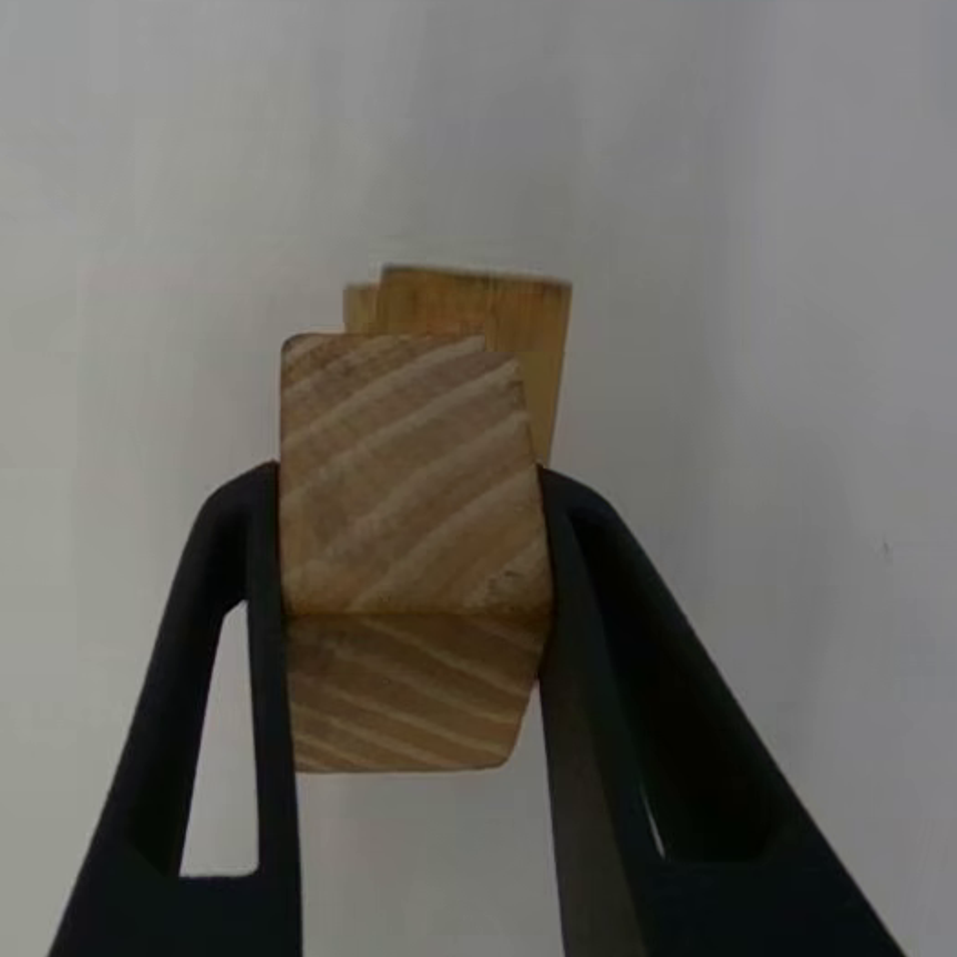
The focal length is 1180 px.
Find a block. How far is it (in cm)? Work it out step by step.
Position in the image: (411, 507)
Endpoints: (279, 553), (547, 553)
Apparent size = 547 - 279 = 268 px
Actual size ≈ 2.4 cm
Depth = focal length * actual size / apparent size = 1180 * 2.4 / 268 = 10.6 cm
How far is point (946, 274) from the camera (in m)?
0.23
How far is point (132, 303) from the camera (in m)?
0.22
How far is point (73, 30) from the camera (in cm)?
21.5
